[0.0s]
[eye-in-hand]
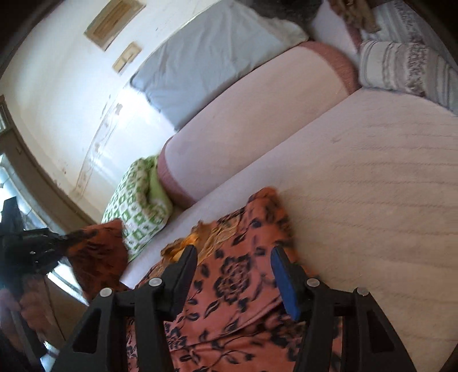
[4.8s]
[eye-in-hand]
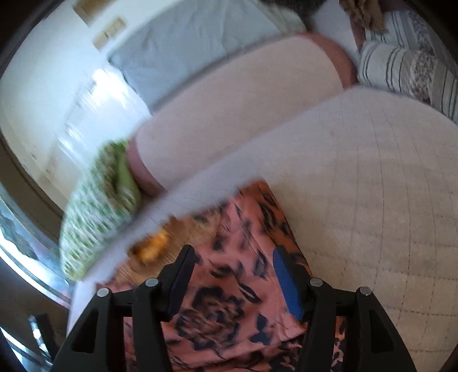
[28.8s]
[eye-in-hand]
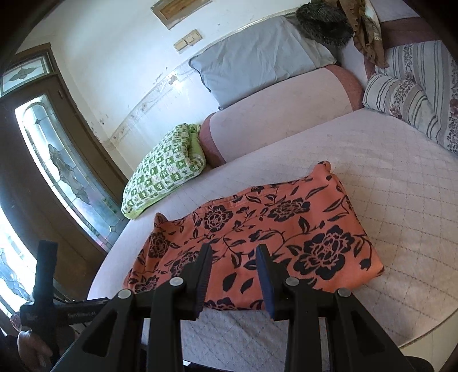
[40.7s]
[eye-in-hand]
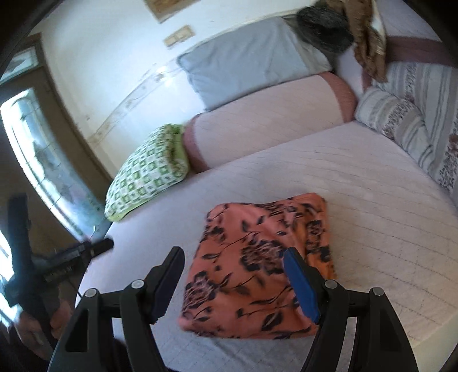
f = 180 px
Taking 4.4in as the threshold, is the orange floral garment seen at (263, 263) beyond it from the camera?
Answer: Yep.
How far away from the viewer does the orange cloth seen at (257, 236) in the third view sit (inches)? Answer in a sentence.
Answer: From the lens, the orange cloth seen at (257, 236) in the third view is about 10.6in away.
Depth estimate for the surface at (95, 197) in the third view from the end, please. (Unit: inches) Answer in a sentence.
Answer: The camera sees the surface at (95, 197) in the third view from the end at a depth of 16.3in.
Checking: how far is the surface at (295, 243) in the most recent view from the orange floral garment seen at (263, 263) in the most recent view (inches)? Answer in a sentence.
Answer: The 3D distance between the surface at (295, 243) in the most recent view and the orange floral garment seen at (263, 263) in the most recent view comes to 2.1in.
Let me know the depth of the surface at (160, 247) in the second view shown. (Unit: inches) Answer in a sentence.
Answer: Seen from the camera, the surface at (160, 247) in the second view shown lies at a depth of 11.6in.
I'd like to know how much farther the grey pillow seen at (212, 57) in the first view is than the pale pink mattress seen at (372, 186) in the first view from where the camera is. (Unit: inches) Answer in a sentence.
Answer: How much farther the grey pillow seen at (212, 57) in the first view is than the pale pink mattress seen at (372, 186) in the first view from the camera: 11.9in.
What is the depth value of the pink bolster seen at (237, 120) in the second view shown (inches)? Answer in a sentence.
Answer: The camera's distance to the pink bolster seen at (237, 120) in the second view shown comes out to 16.4in.
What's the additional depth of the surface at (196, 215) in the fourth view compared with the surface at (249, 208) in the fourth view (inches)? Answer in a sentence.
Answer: Compared with the surface at (249, 208) in the fourth view, the surface at (196, 215) in the fourth view is farther from the lens by 7.4in.
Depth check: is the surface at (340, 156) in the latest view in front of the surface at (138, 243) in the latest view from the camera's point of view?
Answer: Yep.
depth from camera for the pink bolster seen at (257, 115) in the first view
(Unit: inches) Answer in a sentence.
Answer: The scene depth at the pink bolster seen at (257, 115) in the first view is 17.9in.
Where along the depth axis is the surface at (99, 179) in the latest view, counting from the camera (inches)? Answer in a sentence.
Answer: From the look of it, the surface at (99, 179) in the latest view is 45.3in from the camera.
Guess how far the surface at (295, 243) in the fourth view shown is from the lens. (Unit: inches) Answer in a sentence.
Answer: Relative to the camera, the surface at (295, 243) in the fourth view shown sits at a depth of 9.1in.
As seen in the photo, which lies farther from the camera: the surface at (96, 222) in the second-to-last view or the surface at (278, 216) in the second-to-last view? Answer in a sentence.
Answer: When the surface at (96, 222) in the second-to-last view and the surface at (278, 216) in the second-to-last view are compared by camera distance, the farther is the surface at (96, 222) in the second-to-last view.
